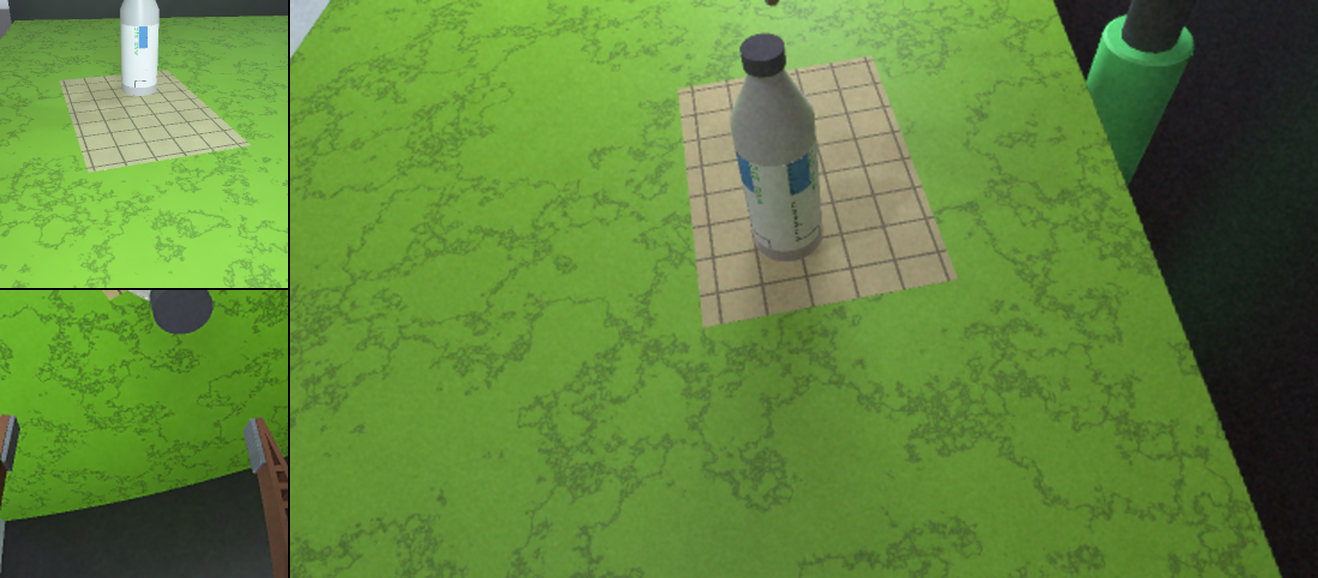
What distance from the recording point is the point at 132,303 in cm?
36.1

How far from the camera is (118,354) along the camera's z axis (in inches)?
16.64

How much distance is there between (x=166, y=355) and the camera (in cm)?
43.4

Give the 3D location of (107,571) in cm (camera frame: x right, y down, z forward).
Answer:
(-7.6, 31.3, 71.4)

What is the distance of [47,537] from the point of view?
809 millimetres

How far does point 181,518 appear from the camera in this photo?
72.9cm

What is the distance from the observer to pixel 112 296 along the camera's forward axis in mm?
350

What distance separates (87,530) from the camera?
78.6 centimetres

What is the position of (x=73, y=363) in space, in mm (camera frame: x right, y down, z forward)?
(-93, -93, 426)

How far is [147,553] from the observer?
70.9 cm

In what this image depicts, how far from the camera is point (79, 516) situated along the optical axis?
81.3 centimetres
